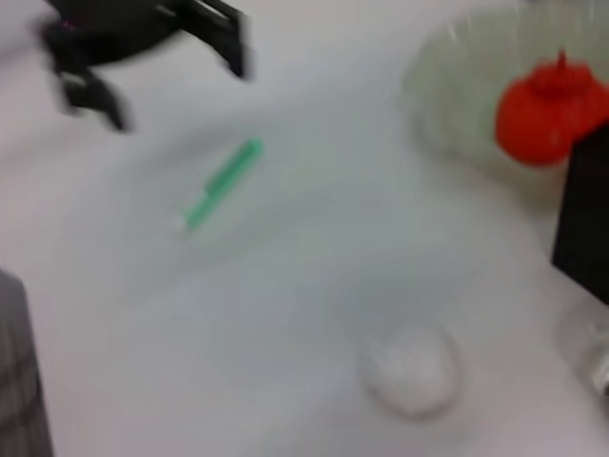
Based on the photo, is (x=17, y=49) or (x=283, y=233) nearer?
(x=283, y=233)

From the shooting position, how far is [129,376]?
39.4 cm

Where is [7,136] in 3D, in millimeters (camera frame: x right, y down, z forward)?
(-331, -102, 635)

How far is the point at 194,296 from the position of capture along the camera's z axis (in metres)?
0.43

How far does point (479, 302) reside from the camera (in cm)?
38.0

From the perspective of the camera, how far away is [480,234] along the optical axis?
1.369ft

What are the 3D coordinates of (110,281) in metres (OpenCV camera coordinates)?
(-0.157, 0.040, 0.456)

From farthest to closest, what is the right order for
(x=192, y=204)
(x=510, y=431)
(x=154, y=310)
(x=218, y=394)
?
(x=192, y=204), (x=154, y=310), (x=218, y=394), (x=510, y=431)

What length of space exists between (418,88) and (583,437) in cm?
28.7

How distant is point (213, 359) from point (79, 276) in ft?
0.50

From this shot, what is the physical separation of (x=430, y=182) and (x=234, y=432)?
0.795 ft

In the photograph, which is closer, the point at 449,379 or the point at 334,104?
the point at 449,379

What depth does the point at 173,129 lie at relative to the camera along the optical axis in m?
0.58

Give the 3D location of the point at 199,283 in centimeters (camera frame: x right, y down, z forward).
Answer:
(-8.5, 4.0, 43.7)

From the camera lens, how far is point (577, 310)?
1.191ft

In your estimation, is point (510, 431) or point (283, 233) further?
point (283, 233)

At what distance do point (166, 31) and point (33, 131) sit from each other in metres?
0.28

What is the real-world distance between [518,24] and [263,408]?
0.40m

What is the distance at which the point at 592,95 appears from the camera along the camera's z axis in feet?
1.36

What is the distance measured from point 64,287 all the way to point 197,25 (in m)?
0.23

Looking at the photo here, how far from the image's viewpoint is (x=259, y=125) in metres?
0.56

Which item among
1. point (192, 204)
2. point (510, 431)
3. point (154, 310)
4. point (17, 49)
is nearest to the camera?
point (510, 431)

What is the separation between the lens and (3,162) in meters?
0.60
